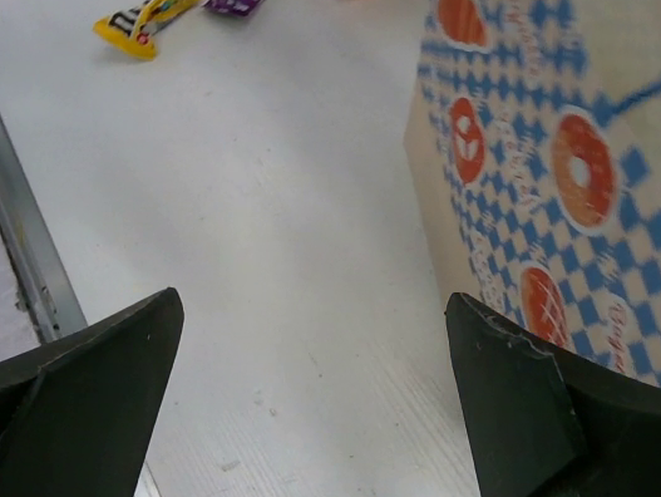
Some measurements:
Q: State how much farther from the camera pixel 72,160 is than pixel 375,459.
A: approx. 12.1 centimeters
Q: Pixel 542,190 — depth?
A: approx. 22.4 centimeters
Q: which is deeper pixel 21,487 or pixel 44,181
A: pixel 44,181
